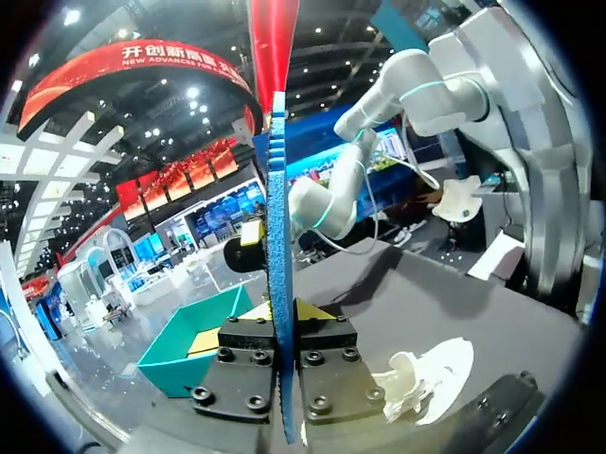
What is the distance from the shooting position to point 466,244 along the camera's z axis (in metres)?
1.496

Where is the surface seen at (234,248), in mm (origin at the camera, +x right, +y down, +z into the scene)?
(-107, 38, 336)

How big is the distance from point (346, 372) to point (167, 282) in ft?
17.153

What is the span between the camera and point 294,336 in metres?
0.080

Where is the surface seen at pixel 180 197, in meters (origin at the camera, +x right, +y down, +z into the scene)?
(-3.997, -1.013, 6.051)

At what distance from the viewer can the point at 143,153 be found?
15.614 feet

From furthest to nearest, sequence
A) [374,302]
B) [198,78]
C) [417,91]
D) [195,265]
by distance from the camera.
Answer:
1. [195,265]
2. [198,78]
3. [374,302]
4. [417,91]

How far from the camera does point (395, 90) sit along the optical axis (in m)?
0.306

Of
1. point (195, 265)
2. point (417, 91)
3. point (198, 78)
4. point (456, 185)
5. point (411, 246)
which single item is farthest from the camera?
point (195, 265)

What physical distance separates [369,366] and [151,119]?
614.7cm

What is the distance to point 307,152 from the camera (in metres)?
2.284

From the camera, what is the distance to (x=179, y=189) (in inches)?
237.94

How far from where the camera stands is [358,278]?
2.222 ft

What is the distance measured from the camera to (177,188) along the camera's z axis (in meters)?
6.022

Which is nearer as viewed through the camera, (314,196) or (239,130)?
(314,196)

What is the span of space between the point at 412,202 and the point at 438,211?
1844 millimetres

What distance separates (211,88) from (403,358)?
18.873ft

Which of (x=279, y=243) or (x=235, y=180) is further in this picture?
(x=235, y=180)

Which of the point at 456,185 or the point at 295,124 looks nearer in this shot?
the point at 456,185

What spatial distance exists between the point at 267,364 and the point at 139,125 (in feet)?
20.239

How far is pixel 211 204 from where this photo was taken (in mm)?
6144

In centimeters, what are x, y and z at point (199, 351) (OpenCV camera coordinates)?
(-33.9, 43.7, 54.1)

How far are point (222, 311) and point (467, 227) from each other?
227.4cm
